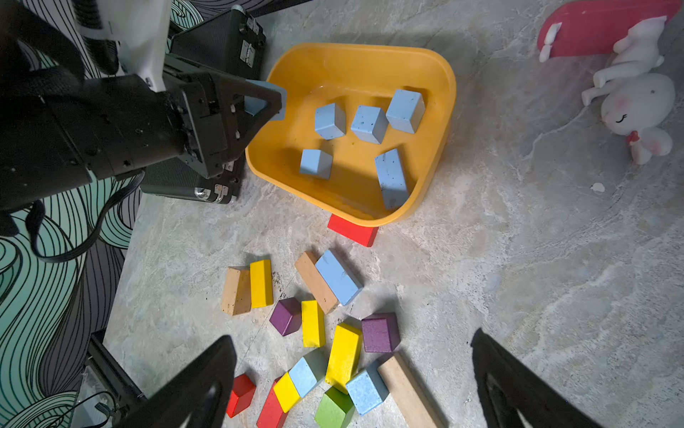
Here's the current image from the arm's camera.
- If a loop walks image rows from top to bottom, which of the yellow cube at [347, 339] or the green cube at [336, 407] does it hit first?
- the yellow cube
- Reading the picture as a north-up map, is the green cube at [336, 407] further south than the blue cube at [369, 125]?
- yes
